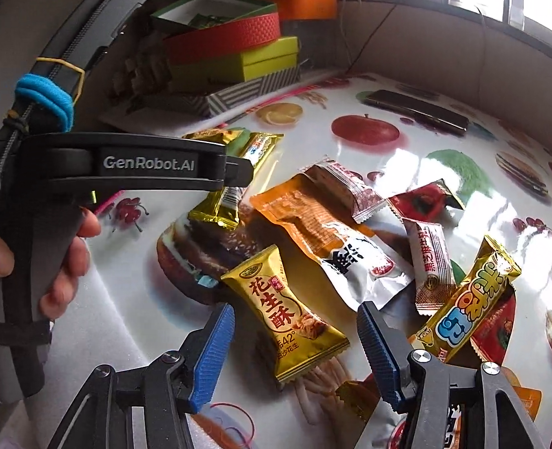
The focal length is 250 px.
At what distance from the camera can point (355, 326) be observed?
0.408 ft

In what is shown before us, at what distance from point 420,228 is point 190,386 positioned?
0.150m

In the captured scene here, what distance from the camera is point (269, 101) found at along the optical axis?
0.367 metres

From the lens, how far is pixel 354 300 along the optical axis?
0.418 ft

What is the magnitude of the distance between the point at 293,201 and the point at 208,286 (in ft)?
0.288

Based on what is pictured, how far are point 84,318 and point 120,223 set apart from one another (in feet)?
0.325

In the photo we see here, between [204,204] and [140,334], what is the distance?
10.2cm

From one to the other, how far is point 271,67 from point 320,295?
1.350ft

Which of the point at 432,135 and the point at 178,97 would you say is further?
the point at 178,97

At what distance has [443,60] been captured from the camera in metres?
0.360

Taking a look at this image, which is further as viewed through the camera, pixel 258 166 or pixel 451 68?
pixel 451 68

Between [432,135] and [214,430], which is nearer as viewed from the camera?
[214,430]

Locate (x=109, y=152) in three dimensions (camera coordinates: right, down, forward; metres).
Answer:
(-0.058, -0.026, 0.071)

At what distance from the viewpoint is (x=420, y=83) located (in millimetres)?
423

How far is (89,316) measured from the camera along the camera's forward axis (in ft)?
0.466

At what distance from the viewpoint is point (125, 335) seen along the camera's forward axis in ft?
0.435

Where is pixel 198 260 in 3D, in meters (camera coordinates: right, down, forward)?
(-0.054, 0.024, 0.169)

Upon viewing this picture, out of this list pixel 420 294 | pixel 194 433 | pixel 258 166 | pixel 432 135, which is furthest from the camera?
pixel 432 135

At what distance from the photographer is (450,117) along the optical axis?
0.921ft

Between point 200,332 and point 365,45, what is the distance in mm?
621

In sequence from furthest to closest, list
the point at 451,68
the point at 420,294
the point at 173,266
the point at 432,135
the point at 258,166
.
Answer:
the point at 451,68 > the point at 432,135 > the point at 258,166 > the point at 173,266 > the point at 420,294

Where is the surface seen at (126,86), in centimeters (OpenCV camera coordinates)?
(-49.4, -45.7, 62.8)

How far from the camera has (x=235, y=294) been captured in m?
0.148
